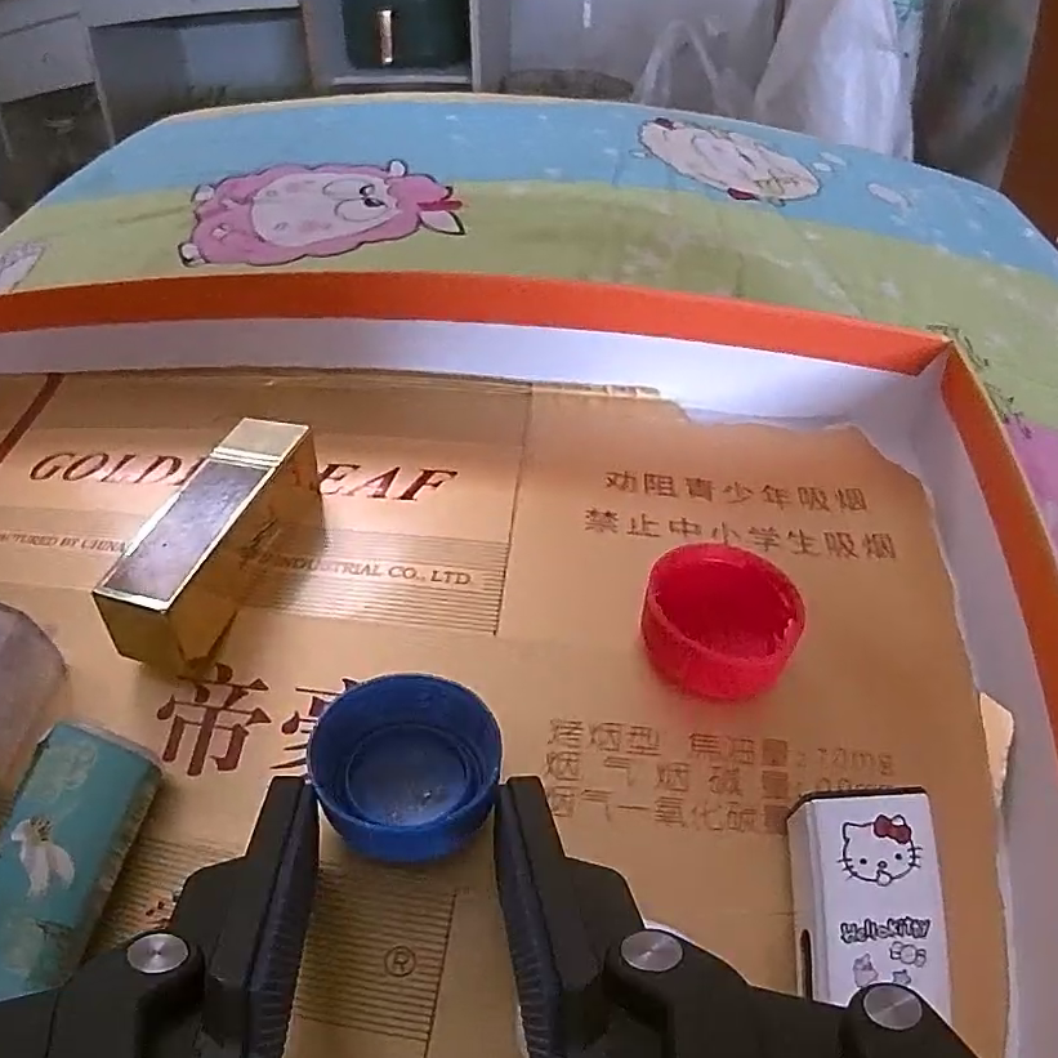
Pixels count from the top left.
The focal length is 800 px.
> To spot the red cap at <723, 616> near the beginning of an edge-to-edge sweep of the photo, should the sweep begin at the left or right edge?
right
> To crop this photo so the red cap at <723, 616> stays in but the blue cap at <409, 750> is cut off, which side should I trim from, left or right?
left
